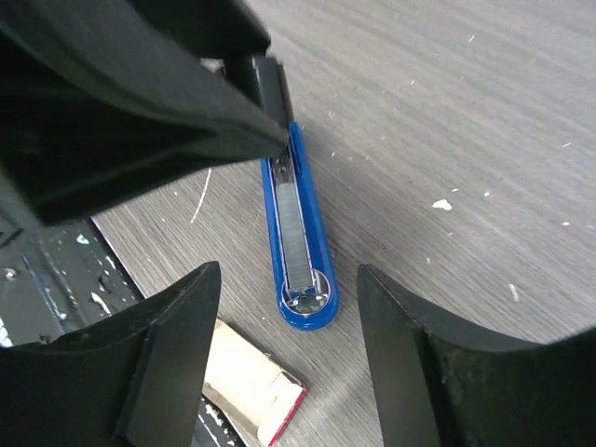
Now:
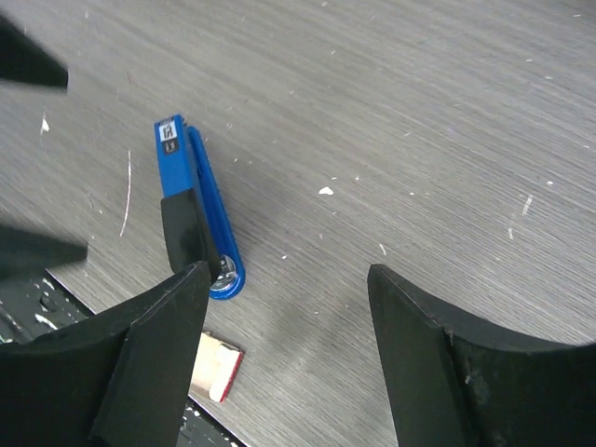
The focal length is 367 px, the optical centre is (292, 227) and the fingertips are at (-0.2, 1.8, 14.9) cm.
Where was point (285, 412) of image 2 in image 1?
out of view
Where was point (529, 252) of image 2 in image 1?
out of view
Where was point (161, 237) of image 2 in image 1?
[233, 230]
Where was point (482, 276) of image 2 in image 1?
out of view
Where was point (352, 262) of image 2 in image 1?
[468, 301]
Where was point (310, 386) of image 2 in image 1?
out of view
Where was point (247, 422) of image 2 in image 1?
out of view
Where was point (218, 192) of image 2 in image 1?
[314, 193]
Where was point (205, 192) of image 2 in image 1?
[300, 191]
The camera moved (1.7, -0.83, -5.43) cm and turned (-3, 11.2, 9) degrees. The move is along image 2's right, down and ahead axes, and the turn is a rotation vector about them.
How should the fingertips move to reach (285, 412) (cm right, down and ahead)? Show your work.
Match in image 1: out of view, so can't triangulate
Estimated depth ~ 26.4 cm
Right of the camera = (x - centre x) * depth / focal length = (285 - 292) * 26.4 / 367 = -0.5 cm
Down from the camera = (y - centre y) * depth / focal length = (412 - 227) * 26.4 / 367 = 13.3 cm
Offset = (right, down, depth) - fingertips = (-0.5, 13.3, 26.4) - (-0.2, 1.8, 14.9) = (-0.3, 11.5, 11.5) cm
Would the fingertips close on that exact spot? no
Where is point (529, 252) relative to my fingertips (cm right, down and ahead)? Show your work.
Match in image 1: out of view, so can't triangulate
Estimated depth ~ 26.7 cm
Right of the camera ~ 17.4 cm
Down from the camera ~ 1.8 cm
Offset = (right, down, depth) - fingertips = (17.4, 1.8, 26.7) - (-0.2, 1.8, 14.9) = (17.6, 0.0, 11.8) cm
Would the fingertips close on that exact spot? no
